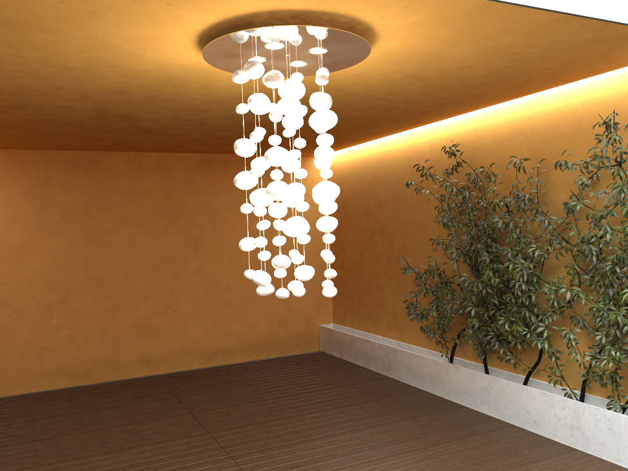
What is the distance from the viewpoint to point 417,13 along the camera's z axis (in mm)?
3037

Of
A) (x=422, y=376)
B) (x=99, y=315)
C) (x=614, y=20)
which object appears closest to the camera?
(x=614, y=20)

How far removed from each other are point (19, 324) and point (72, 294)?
0.68 m

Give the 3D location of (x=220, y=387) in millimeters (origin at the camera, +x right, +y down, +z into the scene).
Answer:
(-1125, 1837, 6894)

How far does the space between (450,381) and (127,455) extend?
3275 millimetres

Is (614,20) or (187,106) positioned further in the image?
(187,106)

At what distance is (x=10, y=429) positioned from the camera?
565 cm

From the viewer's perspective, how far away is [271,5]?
9.32 ft

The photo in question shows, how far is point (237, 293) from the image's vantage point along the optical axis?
8.24 meters

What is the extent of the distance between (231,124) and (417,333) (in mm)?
3325

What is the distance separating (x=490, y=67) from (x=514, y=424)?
10.5 ft

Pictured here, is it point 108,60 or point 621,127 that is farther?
point 621,127

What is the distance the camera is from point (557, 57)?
3.96m

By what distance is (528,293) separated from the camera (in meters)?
4.81

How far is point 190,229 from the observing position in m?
7.94

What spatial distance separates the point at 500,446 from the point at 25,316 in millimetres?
5625

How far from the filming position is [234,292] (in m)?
8.22

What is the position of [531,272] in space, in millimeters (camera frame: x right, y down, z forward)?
(1798, 305, 4756)

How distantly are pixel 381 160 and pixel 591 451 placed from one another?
422 cm

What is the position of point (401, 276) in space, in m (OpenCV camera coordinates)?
(1.10, 0.52, 7.23)

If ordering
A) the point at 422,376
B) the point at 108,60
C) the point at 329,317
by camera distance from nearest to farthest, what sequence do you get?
the point at 108,60
the point at 422,376
the point at 329,317

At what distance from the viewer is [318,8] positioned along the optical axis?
2.90 meters

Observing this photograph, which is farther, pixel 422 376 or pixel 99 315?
pixel 99 315
